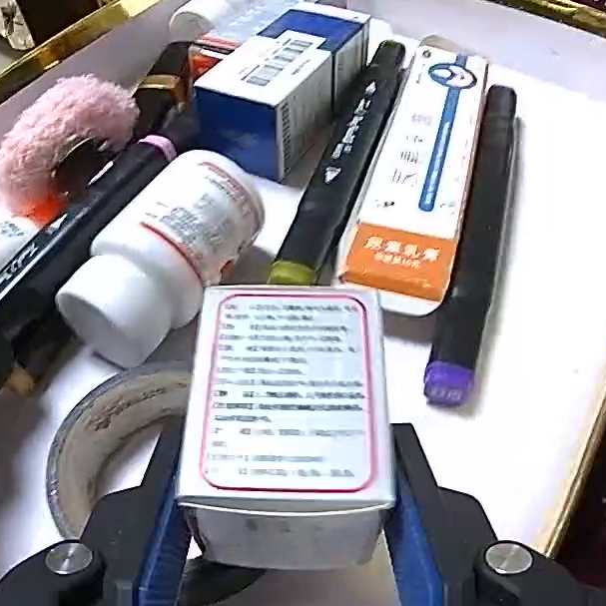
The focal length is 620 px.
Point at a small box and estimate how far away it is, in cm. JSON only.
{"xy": [284, 477], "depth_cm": 9.6}
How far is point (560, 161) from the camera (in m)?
0.22
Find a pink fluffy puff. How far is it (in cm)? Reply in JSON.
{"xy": [78, 108], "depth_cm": 18.7}
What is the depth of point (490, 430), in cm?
14.9
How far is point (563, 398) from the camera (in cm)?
15.3
